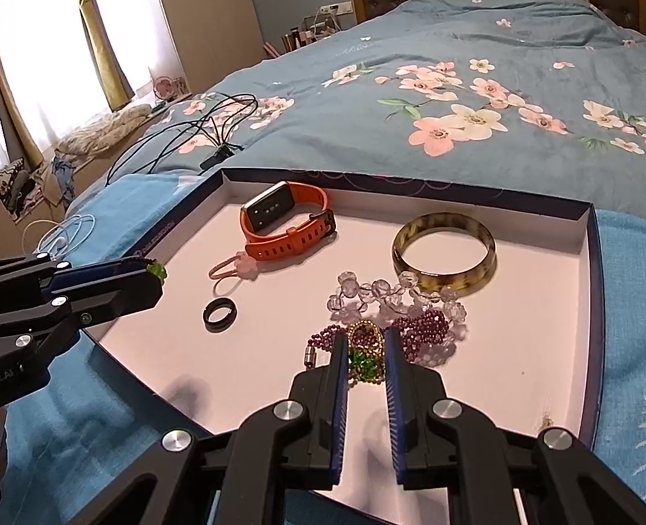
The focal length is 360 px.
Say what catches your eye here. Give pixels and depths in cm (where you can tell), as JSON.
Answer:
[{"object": "brown bangle", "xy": [444, 252]}, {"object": "shallow white tray", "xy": [550, 317], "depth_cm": 15.6}, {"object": "black ring", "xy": [219, 315]}, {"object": "green pendant", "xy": [364, 355], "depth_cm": 16.6}, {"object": "orange watch", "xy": [285, 219]}, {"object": "pink charm", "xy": [244, 266], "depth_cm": 23.8}]

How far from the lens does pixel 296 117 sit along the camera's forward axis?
57.0cm

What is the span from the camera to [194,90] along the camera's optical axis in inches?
86.97

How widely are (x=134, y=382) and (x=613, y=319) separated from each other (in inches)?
10.84

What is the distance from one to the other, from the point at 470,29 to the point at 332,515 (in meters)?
1.347

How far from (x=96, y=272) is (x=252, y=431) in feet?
0.415

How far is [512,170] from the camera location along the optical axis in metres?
0.364

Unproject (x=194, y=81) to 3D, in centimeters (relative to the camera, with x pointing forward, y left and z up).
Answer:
(217.7, 92.5, 123.6)

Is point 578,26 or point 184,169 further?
point 578,26

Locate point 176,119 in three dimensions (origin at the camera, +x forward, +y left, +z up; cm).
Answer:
(95.8, 44.8, 41.9)

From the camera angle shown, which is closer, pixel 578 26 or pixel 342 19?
pixel 578 26

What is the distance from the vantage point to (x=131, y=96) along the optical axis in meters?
2.080

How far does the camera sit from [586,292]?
5.69 inches

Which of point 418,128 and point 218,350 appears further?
point 418,128

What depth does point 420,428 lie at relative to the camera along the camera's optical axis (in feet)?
0.246

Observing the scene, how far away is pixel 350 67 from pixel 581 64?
648 mm

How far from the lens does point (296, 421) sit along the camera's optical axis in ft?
0.253

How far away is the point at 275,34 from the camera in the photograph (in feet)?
8.010
